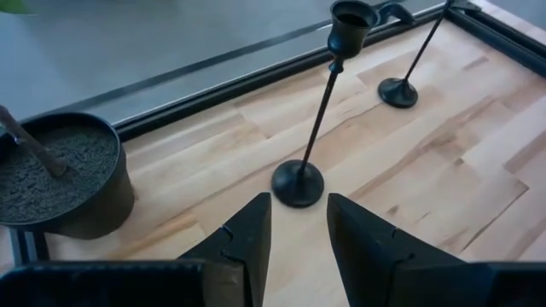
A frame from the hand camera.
Along the gripper's forward direction, how far do the fingertips have left to the black stemmed holder at (296,180)?
a. 22.1 cm b. 11.4 cm c. 5.9 cm
-> a
